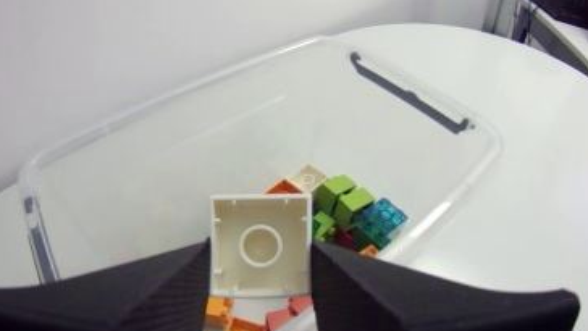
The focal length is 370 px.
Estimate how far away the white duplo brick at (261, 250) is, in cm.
11.9
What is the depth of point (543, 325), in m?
0.036
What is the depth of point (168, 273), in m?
0.071
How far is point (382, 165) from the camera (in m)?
0.324
